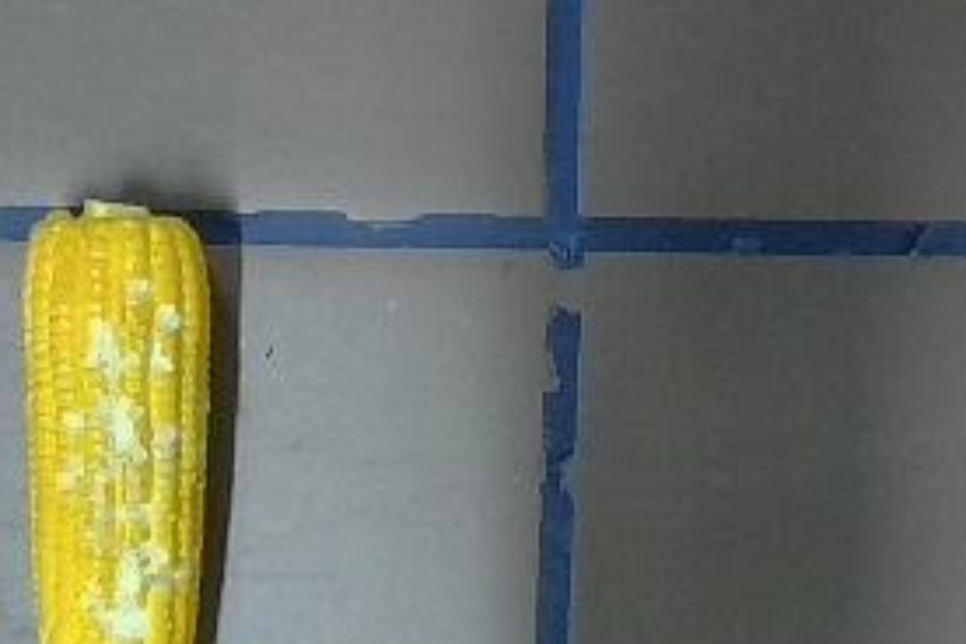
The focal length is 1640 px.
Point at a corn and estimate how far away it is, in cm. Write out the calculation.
Position in the image: (117, 309)
Endpoints: (29, 518), (201, 518)
Span in the image = 201 − 29 = 172 px
Real span ≈ 4.7 cm
Distance = focal length × real span / span in the image = 1640 × 4.7 / 172 = 44.8 cm
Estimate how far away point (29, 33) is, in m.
0.465
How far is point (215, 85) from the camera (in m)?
0.468
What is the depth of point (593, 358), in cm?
48.5
